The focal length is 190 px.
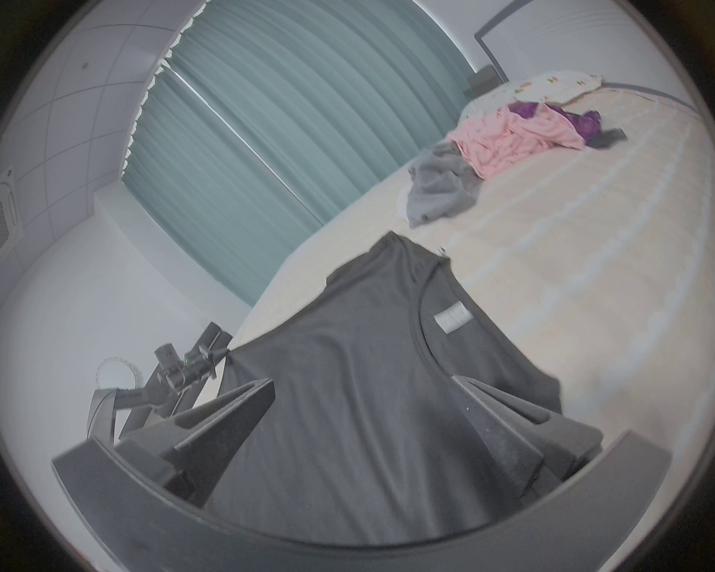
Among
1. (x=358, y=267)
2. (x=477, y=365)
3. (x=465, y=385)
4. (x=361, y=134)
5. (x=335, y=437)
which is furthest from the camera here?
(x=361, y=134)

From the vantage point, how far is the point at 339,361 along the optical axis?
9.48 inches

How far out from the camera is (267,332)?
0.51m

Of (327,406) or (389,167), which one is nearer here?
(327,406)

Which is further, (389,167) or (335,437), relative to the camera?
(389,167)

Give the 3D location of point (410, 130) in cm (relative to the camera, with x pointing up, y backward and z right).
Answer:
(111.5, -113.8, 38.0)

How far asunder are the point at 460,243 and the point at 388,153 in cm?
136.5

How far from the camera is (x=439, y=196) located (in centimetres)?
30.8

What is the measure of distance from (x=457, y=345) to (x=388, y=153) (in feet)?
4.95

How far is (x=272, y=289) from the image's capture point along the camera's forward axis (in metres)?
1.00

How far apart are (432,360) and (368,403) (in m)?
0.07

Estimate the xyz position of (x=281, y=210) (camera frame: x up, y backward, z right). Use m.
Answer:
(0.680, -1.608, -0.691)

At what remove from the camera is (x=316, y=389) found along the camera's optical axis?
0.758 ft

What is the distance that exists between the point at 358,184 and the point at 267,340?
135.1 cm

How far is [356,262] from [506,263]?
268mm

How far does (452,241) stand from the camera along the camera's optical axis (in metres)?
0.26

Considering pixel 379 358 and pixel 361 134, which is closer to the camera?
pixel 379 358

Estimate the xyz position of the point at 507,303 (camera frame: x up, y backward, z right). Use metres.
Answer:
(-0.016, -0.148, 0.135)

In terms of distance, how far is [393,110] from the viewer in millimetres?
1058

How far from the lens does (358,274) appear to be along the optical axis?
357 millimetres

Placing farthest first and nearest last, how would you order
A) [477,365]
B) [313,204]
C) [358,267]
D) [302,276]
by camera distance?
1. [313,204]
2. [302,276]
3. [358,267]
4. [477,365]

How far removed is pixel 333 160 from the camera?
130.9 centimetres

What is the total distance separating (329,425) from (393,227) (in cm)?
39.8
